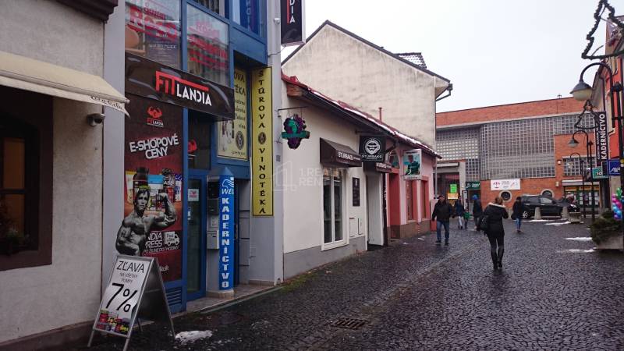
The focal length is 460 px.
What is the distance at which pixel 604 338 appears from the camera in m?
5.33

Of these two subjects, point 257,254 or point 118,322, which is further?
point 257,254

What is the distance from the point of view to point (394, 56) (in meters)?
24.6

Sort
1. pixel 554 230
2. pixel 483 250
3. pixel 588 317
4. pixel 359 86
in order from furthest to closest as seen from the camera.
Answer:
pixel 359 86, pixel 554 230, pixel 483 250, pixel 588 317

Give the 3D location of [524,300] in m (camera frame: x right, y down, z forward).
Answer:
(3.39, 2.00, 7.36)

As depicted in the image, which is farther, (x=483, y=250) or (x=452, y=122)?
(x=452, y=122)

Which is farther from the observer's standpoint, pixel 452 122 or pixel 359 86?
pixel 452 122

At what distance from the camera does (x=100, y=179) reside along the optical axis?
18.7ft

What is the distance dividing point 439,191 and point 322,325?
43.9 m

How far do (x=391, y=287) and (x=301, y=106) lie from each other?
4519 mm

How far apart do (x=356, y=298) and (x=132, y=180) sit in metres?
4.14

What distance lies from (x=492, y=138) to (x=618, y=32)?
30806mm

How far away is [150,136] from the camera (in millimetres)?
6555

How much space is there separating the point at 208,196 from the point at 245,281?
2.17m

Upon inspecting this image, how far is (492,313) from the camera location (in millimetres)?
6609

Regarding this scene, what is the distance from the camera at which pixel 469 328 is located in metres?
5.92

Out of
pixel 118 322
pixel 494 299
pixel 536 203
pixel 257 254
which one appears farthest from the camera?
pixel 536 203

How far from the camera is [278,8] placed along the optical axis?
9.77 m

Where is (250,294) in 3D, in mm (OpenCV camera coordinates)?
(-1109, 2154, 8352)

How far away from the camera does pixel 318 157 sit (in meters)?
11.5

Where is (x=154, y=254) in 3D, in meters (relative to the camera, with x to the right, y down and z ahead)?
(-2.25, 1.13, 6.59)

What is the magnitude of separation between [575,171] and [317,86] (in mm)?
30427

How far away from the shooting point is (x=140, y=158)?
6.39m
